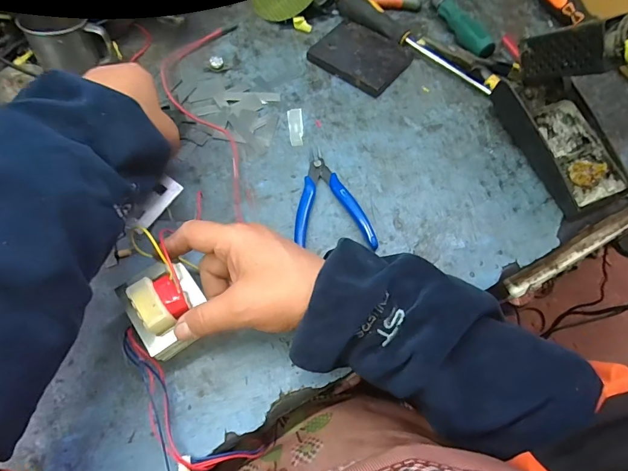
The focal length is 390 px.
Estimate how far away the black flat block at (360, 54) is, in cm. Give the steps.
Opposite edges: (324, 36), (397, 77)
Physical size: about 10.3 cm
Size in pixels = sqrt((397 - 324)^2 + (77 - 36)^2) = 84 px
Depth = focal length * physical size / size in pixels = 390 * 10.3 / 84 = 47.8 cm
